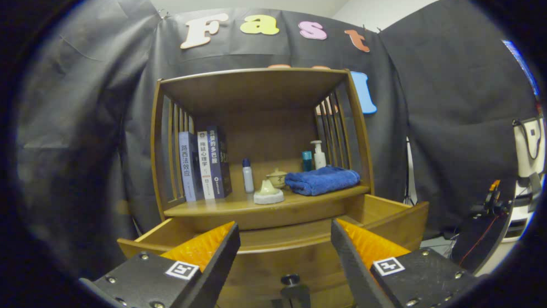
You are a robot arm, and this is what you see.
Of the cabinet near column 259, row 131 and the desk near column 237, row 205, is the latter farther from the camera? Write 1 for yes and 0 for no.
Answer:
0
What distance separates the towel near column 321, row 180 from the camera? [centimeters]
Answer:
45.5 centimeters.
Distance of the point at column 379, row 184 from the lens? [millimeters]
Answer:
890 millimeters.
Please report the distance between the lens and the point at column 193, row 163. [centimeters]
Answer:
56.3 centimeters.
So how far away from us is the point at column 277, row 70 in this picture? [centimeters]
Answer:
44.2 centimeters.
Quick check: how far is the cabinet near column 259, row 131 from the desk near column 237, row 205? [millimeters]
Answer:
428 millimeters.
